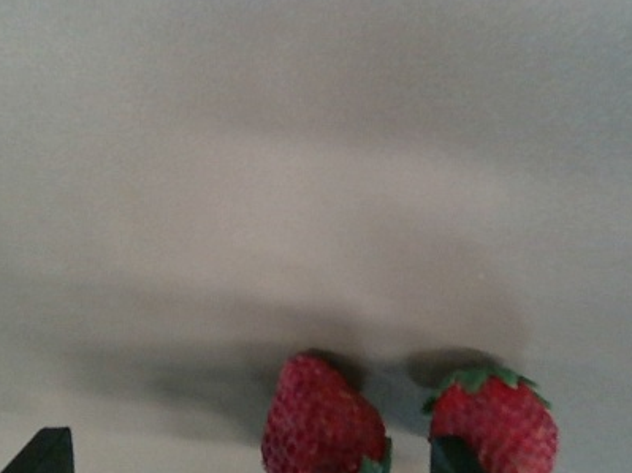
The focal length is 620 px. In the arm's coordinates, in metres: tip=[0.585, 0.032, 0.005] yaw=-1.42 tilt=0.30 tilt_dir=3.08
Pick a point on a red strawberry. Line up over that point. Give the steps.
Red strawberry: at (325, 448)
Spot straight below the gripper: (263, 421)
Error right in the image ≈ 0.018 m
Error up in the image ≈ 0.017 m, ignoring height (the point only appears below the landing spot because of the viewpoint)
Image right, in the arm's axes = (cos(yaw), sin(yaw)) = (cos(-1.42), sin(-1.42)) = (0.150, -0.989)
Image up, in the arm's axes = (-sin(yaw), cos(yaw)) = (0.989, 0.150)
Move = error right * image right + error up * image up = 0.018 * (0.150, -0.989) + 0.017 * (0.989, 0.150) = (0.020, -0.015) m
New position = tip + move = (0.585, 0.032) + (0.020, -0.015) = (0.605, 0.017) m
Length of the move = sqrt(0.020^2 + (-0.015)^2) = 0.025 m
Lined up already (within 0.02 m)? 0.025 >= 0.02, so no
